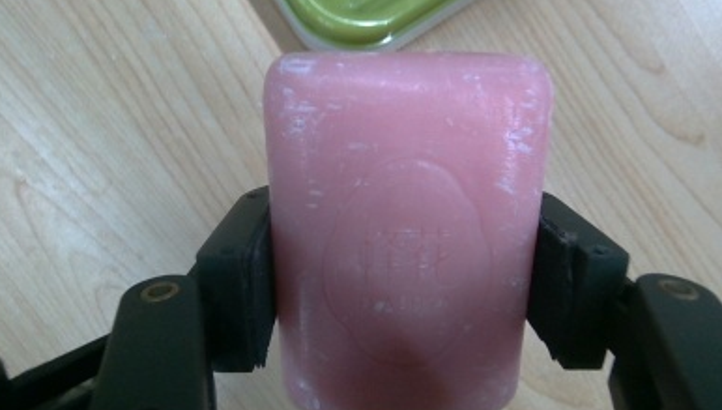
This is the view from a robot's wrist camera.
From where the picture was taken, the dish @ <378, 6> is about 10.8 centimeters away.
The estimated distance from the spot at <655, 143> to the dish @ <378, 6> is 11.9 centimeters.
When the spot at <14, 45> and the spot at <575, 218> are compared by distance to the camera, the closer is the spot at <575, 218>.
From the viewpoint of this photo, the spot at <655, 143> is 15.0 centimeters away.
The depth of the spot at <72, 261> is 14.9 centimeters.
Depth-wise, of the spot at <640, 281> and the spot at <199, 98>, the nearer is the spot at <640, 281>.
